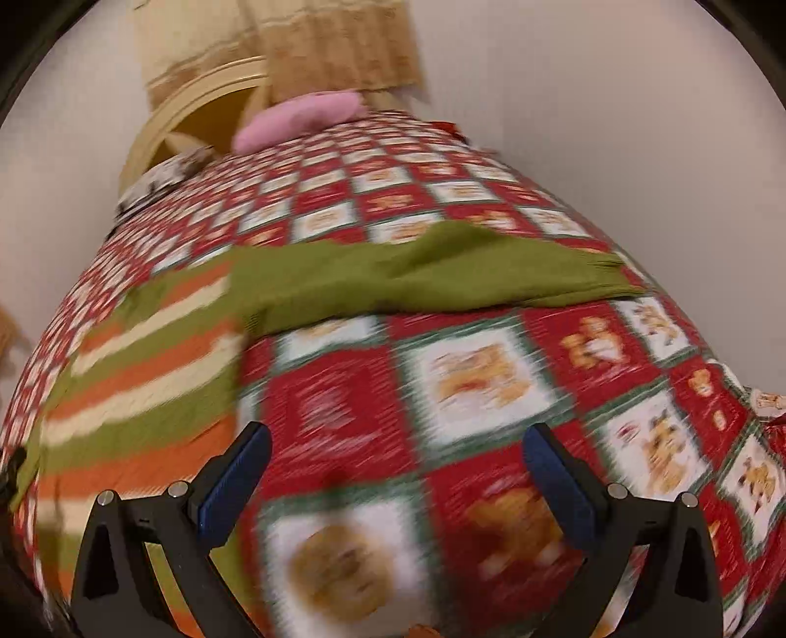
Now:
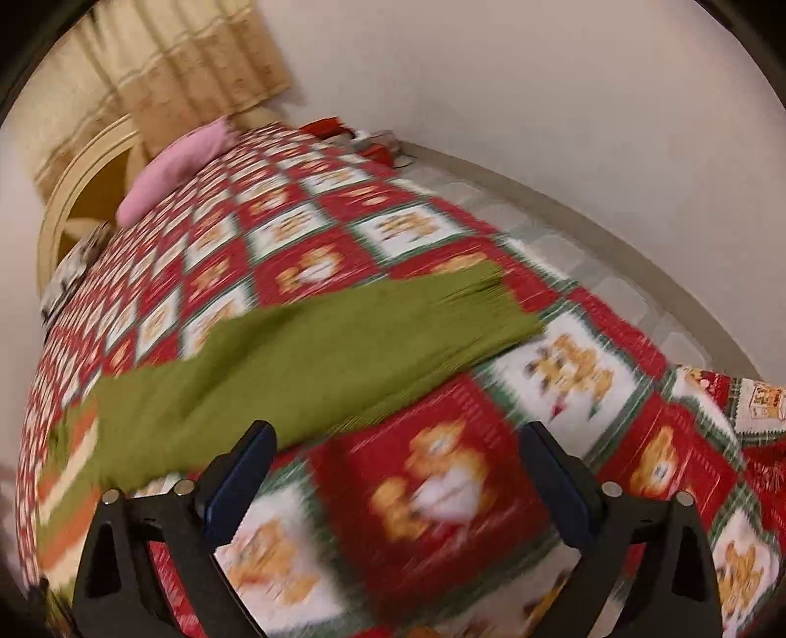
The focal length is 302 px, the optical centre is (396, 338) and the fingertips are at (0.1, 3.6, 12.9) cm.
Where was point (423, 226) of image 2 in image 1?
[565, 224]
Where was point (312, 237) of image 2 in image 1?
[488, 203]
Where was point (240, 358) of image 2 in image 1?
[454, 250]
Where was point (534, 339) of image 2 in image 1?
[637, 300]
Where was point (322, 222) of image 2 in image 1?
[493, 197]
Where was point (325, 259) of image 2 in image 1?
[505, 219]
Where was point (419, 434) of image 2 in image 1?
[585, 317]
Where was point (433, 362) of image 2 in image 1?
[589, 287]
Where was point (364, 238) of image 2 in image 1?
[529, 216]
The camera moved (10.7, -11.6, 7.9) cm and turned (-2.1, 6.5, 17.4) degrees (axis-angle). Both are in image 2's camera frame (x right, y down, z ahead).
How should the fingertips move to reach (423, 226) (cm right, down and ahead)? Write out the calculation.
Match in image 1: (565, 224)
Lens distortion: too large to triangulate
Depth ≈ 27.9 cm
Right of the camera ≈ 2.6 cm
Down from the camera ≈ -10.9 cm
From the fingertips = (right, down, depth) − fingertips = (2.6, -10.9, 27.9) − (0.1, 3.6, 12.9) = (2.5, -14.5, 15.0) cm
If I closed now, would that point be between the fingertips? no
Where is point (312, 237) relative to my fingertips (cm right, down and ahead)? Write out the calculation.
Match in image 1: (488, 203)
Lens distortion: too large to triangulate
Depth ≈ 29.1 cm
Right of the camera ≈ -8.7 cm
Down from the camera ≈ -10.4 cm
From the fingertips = (right, down, depth) − fingertips = (-8.7, -10.4, 29.1) − (0.1, 3.6, 12.9) = (-8.8, -14.0, 16.2) cm
If I closed now, would that point be between the fingertips? no
